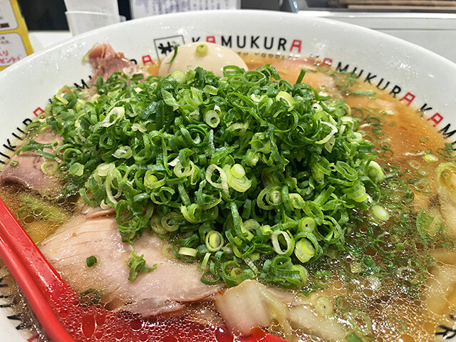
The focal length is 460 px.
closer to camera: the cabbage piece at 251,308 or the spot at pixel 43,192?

the cabbage piece at 251,308

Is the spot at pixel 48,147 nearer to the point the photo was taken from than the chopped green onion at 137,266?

no

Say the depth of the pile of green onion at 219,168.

16.0 centimeters

